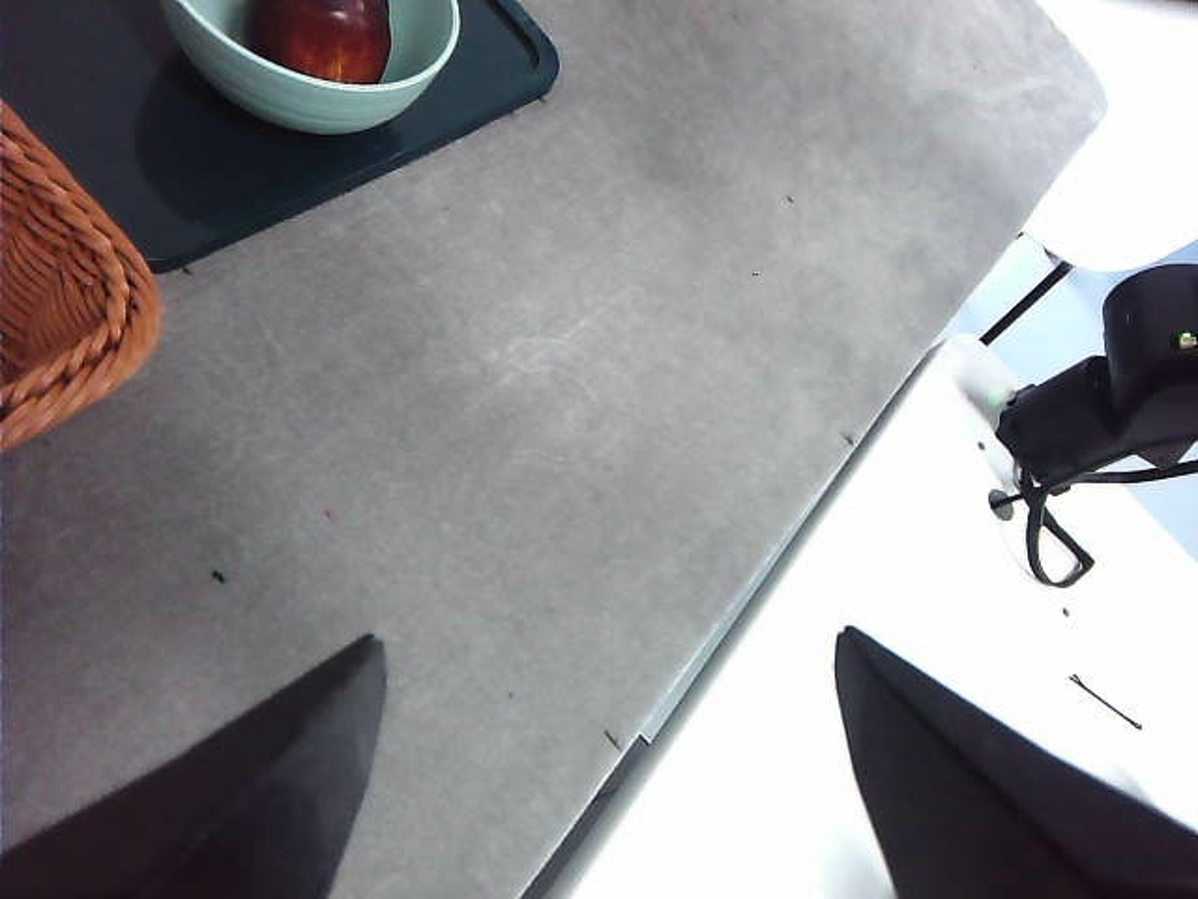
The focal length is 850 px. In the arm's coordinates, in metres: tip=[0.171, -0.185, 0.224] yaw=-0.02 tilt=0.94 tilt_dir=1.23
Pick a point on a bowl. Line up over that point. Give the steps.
Bowl: pixel (309, 85)
Going straight down, the gripper lands at: (373, 817)
Error right in the image ≈ -0.070 m
Error up in the image ≈ 0.251 m
Image right, in the arm's axes = (cos(yaw), sin(yaw)) = (cos(-0.02), sin(-0.02)) = (1.000, -0.020)
Image up, in the arm's axes = (-sin(yaw), cos(yaw)) = (0.020, 1.000)
Move = error right × image right + error up × image up = -0.070 × (1.000, -0.020) + 0.251 × (0.020, 1.000) = (-0.065, 0.252) m
Goal = tip + move = (0.171, -0.185) + (-0.065, 0.252) = (0.106, 0.067) m
Distance to move = √((-0.065)² + 0.252²) = 0.260 m
Lined up already (within 0.02 m)? 0.260 ≥ 0.02, so no
